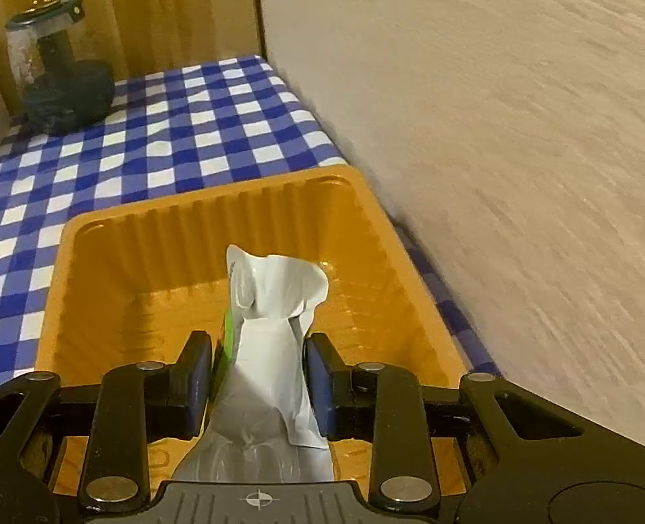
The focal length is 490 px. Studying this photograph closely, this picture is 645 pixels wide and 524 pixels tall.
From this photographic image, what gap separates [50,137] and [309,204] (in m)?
0.41

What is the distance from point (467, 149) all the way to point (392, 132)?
0.10 metres

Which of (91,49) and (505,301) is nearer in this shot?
(505,301)

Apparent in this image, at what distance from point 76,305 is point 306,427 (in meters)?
0.22

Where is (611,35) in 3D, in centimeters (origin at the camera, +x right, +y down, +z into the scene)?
(11.3, -8.2, 15.3)

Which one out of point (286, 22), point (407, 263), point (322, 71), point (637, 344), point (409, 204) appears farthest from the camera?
point (286, 22)

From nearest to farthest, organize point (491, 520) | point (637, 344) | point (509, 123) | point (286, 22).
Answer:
point (491, 520) → point (637, 344) → point (509, 123) → point (286, 22)

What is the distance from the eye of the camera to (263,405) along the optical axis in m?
0.12

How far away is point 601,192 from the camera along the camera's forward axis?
18.8 cm

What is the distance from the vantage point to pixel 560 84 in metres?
0.19

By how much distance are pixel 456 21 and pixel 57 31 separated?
0.46 metres

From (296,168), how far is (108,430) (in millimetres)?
421

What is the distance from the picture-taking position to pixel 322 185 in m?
0.35

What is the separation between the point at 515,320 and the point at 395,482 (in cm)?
23.8

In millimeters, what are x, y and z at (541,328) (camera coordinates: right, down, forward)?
(120, 37, 254)

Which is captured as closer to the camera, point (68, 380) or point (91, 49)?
point (68, 380)

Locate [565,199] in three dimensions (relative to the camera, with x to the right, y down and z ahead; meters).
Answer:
(0.114, -0.027, 0.213)

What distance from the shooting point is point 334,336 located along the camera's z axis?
327 mm

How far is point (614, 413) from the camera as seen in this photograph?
0.20m

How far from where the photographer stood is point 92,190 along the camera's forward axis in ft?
1.53

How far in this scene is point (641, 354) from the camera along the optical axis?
7.16 inches

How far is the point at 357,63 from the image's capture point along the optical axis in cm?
40.4

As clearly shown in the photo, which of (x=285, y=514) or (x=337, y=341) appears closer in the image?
(x=285, y=514)
